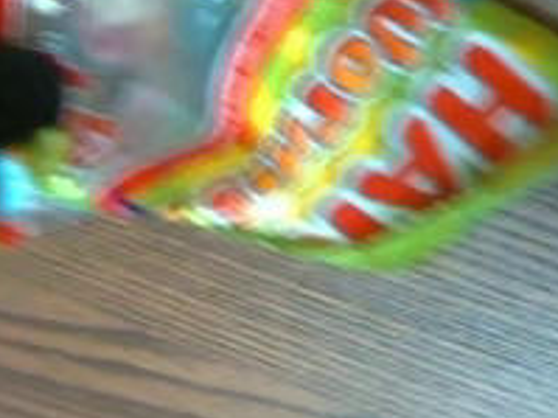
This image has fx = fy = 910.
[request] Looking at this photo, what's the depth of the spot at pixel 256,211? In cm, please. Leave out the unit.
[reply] 23.2
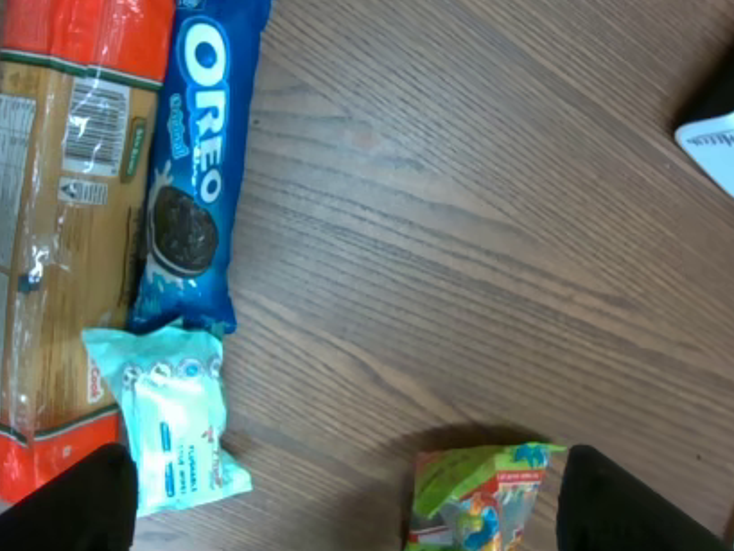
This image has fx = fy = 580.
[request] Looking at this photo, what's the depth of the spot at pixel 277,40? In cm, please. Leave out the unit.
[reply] 32.4
